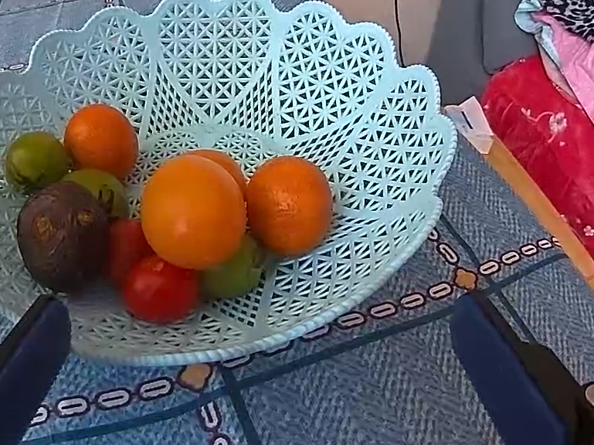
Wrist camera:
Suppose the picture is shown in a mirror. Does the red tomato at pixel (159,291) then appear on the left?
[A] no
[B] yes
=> [A]
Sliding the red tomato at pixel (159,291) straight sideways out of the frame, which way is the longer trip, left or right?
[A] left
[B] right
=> [B]
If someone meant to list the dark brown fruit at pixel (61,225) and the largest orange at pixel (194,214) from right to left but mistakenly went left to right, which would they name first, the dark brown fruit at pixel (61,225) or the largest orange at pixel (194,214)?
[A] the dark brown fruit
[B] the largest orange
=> [A]
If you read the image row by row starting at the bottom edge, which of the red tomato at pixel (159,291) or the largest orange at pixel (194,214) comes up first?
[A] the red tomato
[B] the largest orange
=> [A]
